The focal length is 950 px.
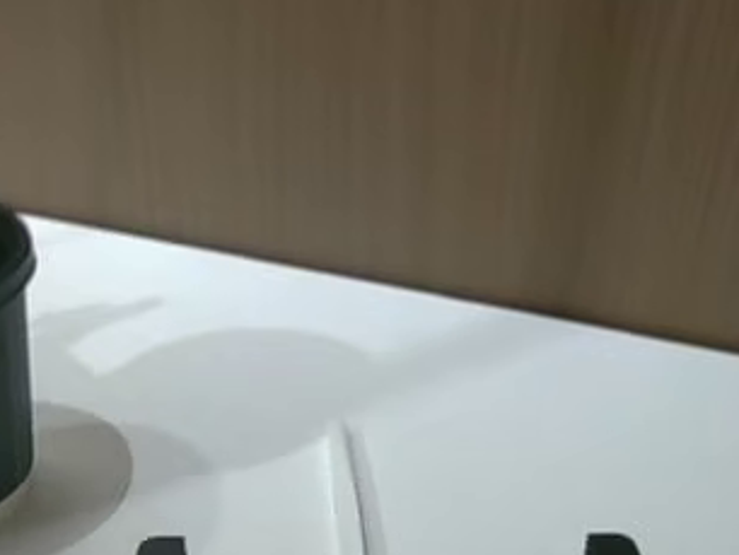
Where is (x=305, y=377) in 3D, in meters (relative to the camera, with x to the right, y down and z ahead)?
(-0.028, 0.044, 0.412)

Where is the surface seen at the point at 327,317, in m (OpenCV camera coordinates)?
(-0.020, 0.019, 0.447)

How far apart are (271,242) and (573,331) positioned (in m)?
0.15

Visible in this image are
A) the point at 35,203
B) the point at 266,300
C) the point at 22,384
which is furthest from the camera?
the point at 35,203

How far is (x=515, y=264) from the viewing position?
1.438 ft

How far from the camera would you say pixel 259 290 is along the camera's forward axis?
46.3 cm

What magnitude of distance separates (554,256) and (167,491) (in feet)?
0.66

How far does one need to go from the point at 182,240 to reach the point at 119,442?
0.15 m

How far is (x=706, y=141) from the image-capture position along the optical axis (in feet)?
1.27

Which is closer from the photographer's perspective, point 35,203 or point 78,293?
point 78,293

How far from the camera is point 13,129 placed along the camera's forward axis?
19.48 inches

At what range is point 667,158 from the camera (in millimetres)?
395

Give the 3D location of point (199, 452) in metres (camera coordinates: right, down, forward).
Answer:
(-0.066, 0.068, 0.363)

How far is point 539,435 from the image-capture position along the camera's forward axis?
0.38 meters

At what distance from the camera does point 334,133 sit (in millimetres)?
438

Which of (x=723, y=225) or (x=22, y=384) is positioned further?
(x=723, y=225)

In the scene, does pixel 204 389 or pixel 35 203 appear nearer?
pixel 204 389

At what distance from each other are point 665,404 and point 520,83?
148 mm

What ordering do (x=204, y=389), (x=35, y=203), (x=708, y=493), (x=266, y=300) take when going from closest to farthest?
(x=708, y=493)
(x=204, y=389)
(x=266, y=300)
(x=35, y=203)

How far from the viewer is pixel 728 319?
0.42m

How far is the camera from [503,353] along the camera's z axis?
432 millimetres

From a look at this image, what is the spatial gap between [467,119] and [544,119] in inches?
1.29

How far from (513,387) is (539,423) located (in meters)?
0.03
